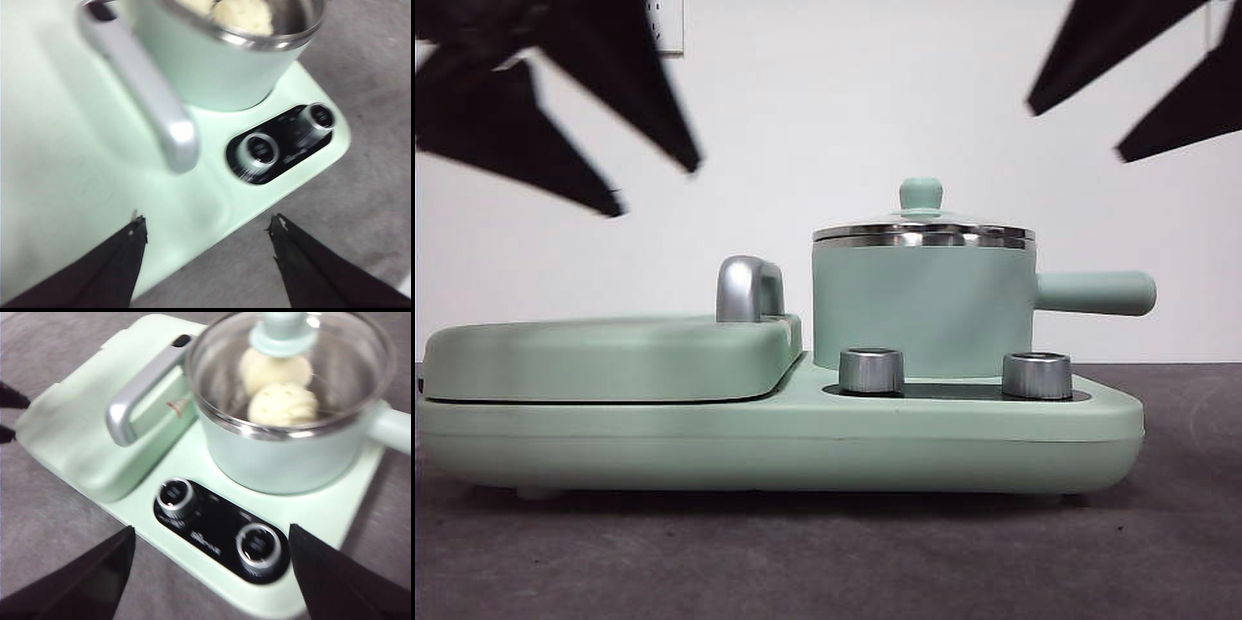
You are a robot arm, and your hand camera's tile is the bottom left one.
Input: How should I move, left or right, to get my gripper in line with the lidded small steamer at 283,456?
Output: right
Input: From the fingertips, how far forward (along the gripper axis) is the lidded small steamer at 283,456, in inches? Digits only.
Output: 3.8
